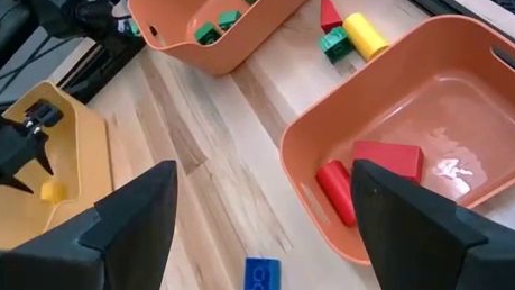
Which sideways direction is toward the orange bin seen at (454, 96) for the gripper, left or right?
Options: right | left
right

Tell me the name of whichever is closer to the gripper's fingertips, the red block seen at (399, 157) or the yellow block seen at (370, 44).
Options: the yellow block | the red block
the red block

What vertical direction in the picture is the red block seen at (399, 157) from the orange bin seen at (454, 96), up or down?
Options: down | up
down

